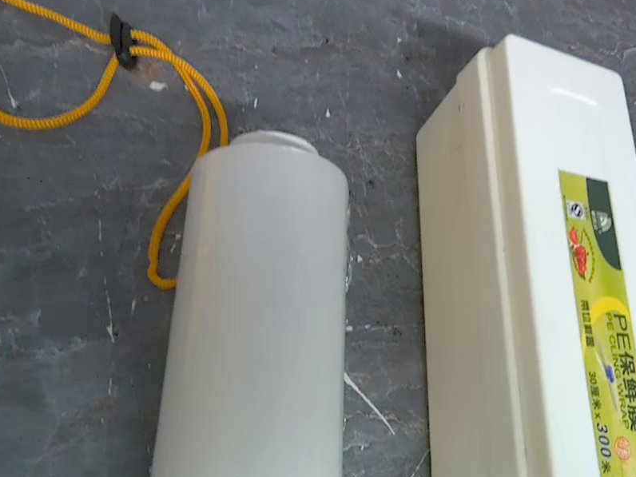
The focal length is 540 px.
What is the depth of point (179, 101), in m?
0.263
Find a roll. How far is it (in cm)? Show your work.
Position in the image: (246, 403)
Endpoints: (157, 429), (342, 434)
Span in pixels = √((342 − 157)² + (434 − 429)²) = 185 px
Physical span ≈ 6.2 cm
Depth = focal length × physical span ÷ span in pixels = 540 × 6.2 ÷ 185 = 18.1 cm
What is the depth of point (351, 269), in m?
0.271
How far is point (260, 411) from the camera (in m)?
0.178
